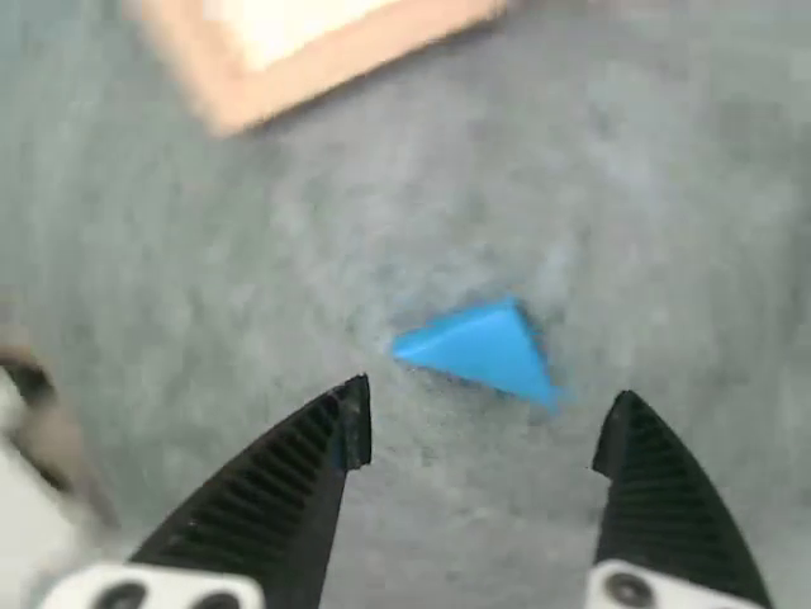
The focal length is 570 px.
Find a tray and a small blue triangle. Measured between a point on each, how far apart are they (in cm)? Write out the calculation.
Tray: pixel (332, 53), depth ≈ 11.4 cm
Small blue triangle: pixel (488, 349), depth ≈ 14.5 cm
Offset across the image ≈ 7.1 cm
Depth offset = 14.5 − 11.4 = 3.1 cm
Straight-line distance = √(offset across the image² + depth offset²) = √(7.1² + 3.1²) = 7.7 cm
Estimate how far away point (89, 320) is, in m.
0.160
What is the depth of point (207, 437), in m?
0.177
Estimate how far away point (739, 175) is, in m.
0.128
